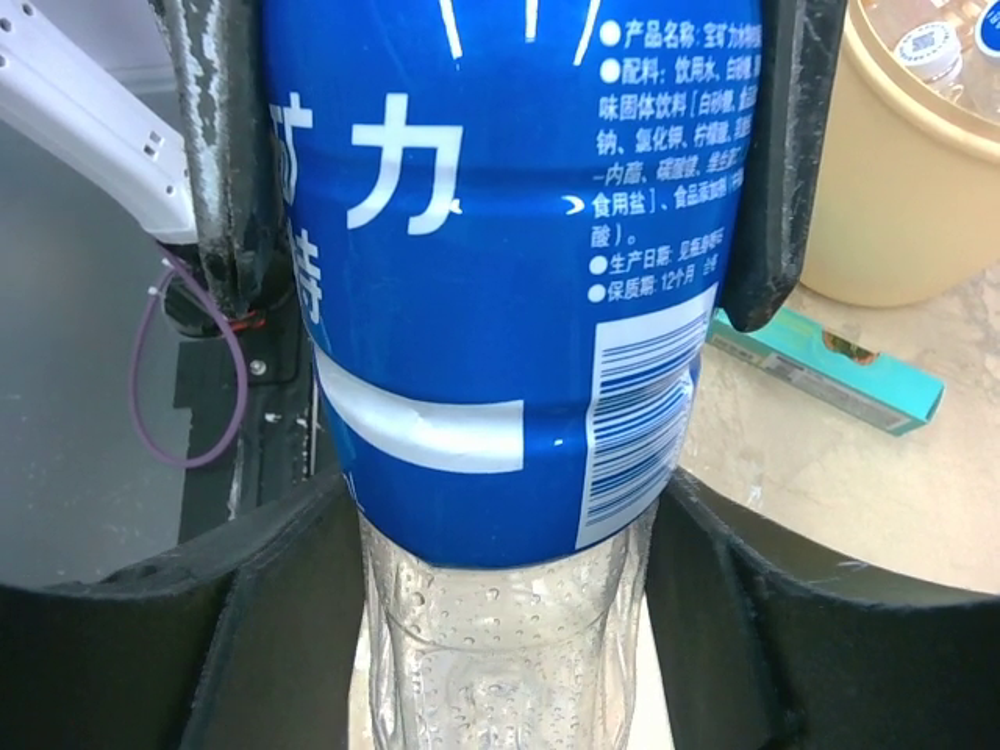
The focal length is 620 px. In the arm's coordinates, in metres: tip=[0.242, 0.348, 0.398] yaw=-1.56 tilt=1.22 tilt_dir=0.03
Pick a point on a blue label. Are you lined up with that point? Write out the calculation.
Blue label: at (516, 172)
Spot straight below the gripper: (506, 458)
Offset right in the image ≈ 0.005 m
Offset up in the image ≈ 0.008 m
Image right, in the arm's axes = (cos(yaw), sin(yaw)) = (cos(-1.56), sin(-1.56)) = (0.011, -1.000)
Image up, in the arm's axes = (-sin(yaw), cos(yaw)) = (1.000, 0.011)
Move = offset right * image right + offset up * image up = 0.005 * (0.011, -1.000) + 0.008 * (1.000, 0.011) = (0.008, -0.005) m
Goal = tip + move = (0.242, 0.348) + (0.008, -0.005) = (0.250, 0.343) m
Length of the move = sqrt(0.008^2 + (-0.005)^2) = 0.009 m
Lined up (within 0.02 m)? 0.009 < 0.02, so yes
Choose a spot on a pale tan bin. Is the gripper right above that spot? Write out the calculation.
Pale tan bin: at (908, 196)
Spot straight below the gripper: (506, 458)
Offset right in the image ≈ 0.255 m
Offset up in the image ≈ 0.219 m
Image right, in the arm's axes = (cos(yaw), sin(yaw)) = (cos(-1.56), sin(-1.56)) = (0.011, -1.000)
Image up, in the arm's axes = (-sin(yaw), cos(yaw)) = (1.000, 0.011)
Move = offset right * image right + offset up * image up = 0.255 * (0.011, -1.000) + 0.219 * (1.000, 0.011) = (0.222, -0.253) m
Goal = tip + move = (0.242, 0.348) + (0.222, -0.253) = (0.464, 0.095) m
Length of the move = sqrt(0.222^2 + (-0.253)^2) = 0.337 m
Lined up (within 0.02 m)? 0.337 >= 0.02, so no
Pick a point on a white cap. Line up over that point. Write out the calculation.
White cap: at (928, 50)
Spot straight below the gripper: (506, 458)
Offset right in the image ≈ 0.228 m
Offset up in the image ≈ 0.255 m
Image right, in the arm's axes = (cos(yaw), sin(yaw)) = (cos(-1.56), sin(-1.56)) = (0.011, -1.000)
Image up, in the arm's axes = (-sin(yaw), cos(yaw)) = (1.000, 0.011)
Move = offset right * image right + offset up * image up = 0.228 * (0.011, -1.000) + 0.255 * (1.000, 0.011) = (0.258, -0.225) m
Goal = tip + move = (0.242, 0.348) + (0.258, -0.225) = (0.500, 0.123) m
Length of the move = sqrt(0.258^2 + (-0.225)^2) = 0.342 m
Lined up to begin with (within 0.02 m)? 0.342 >= 0.02, so no
